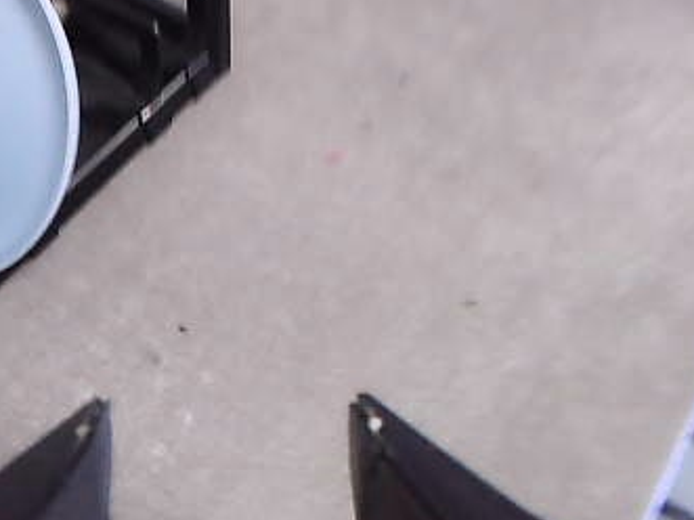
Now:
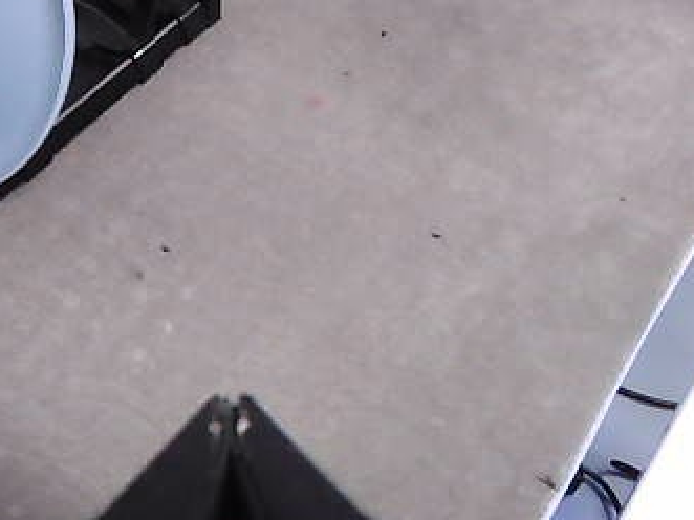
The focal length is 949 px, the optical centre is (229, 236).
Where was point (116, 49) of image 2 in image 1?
[122, 109]
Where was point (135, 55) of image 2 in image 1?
[142, 116]
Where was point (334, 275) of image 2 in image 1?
[363, 353]
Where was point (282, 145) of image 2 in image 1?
[301, 207]
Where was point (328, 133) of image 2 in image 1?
[349, 192]
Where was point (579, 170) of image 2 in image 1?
[619, 225]
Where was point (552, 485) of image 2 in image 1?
out of view
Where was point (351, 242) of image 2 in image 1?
[379, 314]
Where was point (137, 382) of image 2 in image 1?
[157, 482]
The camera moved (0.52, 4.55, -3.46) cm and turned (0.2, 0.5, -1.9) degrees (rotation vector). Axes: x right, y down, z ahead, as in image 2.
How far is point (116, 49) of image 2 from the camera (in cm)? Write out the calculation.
Same point in image 1: (122, 109)
Lens distortion: small
With the camera's turn undone = (122, 109) rotated by (-0.2, -0.5, 1.9) degrees = (118, 109)
Parallax in y = 109 - 49 = 60 px
Pixels from centre = 109 - 236 = -127 px
Depth = (focal length * move down - pixels from centre * move ahead) / parallax = (949 * 4.55 - (-127) * (-3.46)) / 60 = (4317.95 - 439.42) / 60 = 3878.53 / 60 = 64.6 cm
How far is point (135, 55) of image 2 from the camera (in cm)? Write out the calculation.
Same point in image 1: (142, 116)
Lens distortion: small
With the camera's turn undone = (142, 116) rotated by (-0.2, -0.5, 1.9) degrees = (138, 116)
Parallax in y = 116 - 55 = 61 px
Pixels from centre = 116 - 236 = -120 px
Depth = (focal length * move down - pixels from centre * move ahead) / parallax = (949 * 4.55 - (-120) * (-3.46)) / 61 = (4317.95 - 415.2) / 61 = 3902.75 / 61 = 64.0 cm
